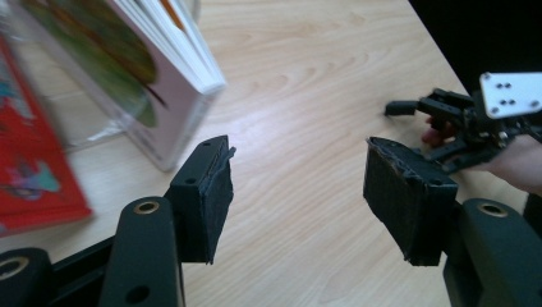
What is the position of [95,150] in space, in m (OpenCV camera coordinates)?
(-0.140, -0.002, 0.219)

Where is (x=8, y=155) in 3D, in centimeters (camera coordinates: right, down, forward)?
(-14.5, 0.1, 15.2)

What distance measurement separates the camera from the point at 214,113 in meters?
0.28

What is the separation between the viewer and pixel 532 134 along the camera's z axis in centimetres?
28.7

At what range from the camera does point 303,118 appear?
1.068 feet

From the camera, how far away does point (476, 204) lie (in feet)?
0.22

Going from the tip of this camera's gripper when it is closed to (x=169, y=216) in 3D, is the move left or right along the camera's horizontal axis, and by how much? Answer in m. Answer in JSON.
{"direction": "left", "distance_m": 0.034}

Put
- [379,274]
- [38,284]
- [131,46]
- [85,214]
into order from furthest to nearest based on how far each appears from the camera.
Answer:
[379,274] > [85,214] > [131,46] > [38,284]

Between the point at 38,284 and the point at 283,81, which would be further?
the point at 283,81

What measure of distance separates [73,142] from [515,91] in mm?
414

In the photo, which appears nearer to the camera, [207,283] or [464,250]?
[464,250]

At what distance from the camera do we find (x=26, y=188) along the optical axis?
15.2cm

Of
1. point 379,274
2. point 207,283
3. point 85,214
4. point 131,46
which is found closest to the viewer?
point 131,46

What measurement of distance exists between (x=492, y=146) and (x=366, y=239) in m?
0.18

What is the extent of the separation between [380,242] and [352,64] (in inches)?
9.65

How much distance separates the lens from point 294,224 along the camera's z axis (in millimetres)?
274

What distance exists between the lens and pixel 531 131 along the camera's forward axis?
0.28 meters

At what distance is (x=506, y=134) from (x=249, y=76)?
282 millimetres

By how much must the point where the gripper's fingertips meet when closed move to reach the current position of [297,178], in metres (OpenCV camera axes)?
(0.018, 0.024, 0.182)

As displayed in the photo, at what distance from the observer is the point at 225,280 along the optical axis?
0.23 m

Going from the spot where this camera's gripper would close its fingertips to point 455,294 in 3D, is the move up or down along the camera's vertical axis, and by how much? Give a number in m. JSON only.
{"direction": "down", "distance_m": 0.031}

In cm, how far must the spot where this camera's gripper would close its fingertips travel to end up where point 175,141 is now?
9.6

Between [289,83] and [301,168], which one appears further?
[289,83]

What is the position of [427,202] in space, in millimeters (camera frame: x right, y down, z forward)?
(40, 13, 70)

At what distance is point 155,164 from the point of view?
23.5 cm

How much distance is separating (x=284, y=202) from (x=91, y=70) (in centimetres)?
19.5

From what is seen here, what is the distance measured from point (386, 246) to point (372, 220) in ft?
0.11
